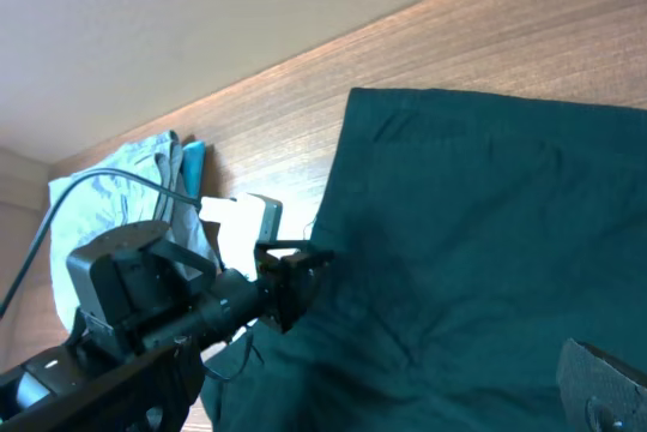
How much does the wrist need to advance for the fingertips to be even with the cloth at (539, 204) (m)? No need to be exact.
The forward distance from the fingertips along the tool axis to the cloth at (539, 204) is 0.26 metres.
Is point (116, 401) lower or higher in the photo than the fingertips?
In the photo, point (116, 401) appears lower than the fingertips.
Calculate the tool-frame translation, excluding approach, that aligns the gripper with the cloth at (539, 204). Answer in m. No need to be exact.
Aligning the claw with the cloth at (539, 204) in the gripper's frame takes 0.15 metres to the right and 0.07 metres down.
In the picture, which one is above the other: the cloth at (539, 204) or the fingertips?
In the picture, the cloth at (539, 204) is above the fingertips.
